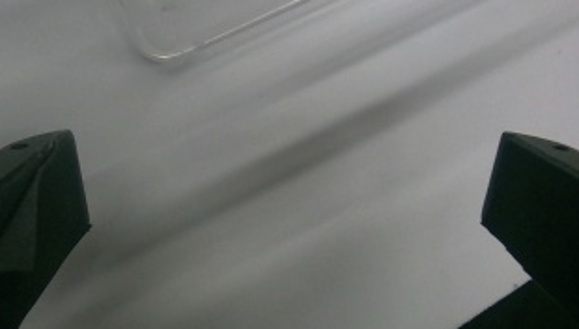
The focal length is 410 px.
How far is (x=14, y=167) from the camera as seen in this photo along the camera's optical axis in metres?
0.065

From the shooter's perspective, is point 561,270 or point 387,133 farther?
point 387,133

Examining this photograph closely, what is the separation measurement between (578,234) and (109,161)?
0.335 ft

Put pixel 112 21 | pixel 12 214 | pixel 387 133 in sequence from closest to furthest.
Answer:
pixel 12 214 < pixel 112 21 < pixel 387 133

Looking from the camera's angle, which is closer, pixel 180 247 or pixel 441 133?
pixel 180 247

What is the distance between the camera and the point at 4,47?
94mm

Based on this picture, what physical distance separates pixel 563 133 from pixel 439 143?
0.162ft

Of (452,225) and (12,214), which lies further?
(452,225)

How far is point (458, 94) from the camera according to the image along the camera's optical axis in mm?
132

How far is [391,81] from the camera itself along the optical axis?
0.125 metres

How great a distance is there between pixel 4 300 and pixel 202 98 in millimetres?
66

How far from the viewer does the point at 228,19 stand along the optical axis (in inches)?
4.31

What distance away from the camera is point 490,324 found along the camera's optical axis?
14.3cm

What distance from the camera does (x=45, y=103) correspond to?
9.7 cm

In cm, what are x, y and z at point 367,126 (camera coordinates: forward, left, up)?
(12.3, -2.3, 1.1)

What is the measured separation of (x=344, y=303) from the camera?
0.124 m

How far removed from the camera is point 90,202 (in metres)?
0.101

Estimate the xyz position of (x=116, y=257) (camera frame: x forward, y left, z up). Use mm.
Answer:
(104, 46, -24)

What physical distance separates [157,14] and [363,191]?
7.6 cm

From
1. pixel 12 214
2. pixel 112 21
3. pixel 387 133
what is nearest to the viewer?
pixel 12 214

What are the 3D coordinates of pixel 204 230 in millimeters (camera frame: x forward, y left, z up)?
(111, 24, -18)

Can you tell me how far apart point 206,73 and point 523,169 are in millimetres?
78

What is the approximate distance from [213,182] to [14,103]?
0.173 feet
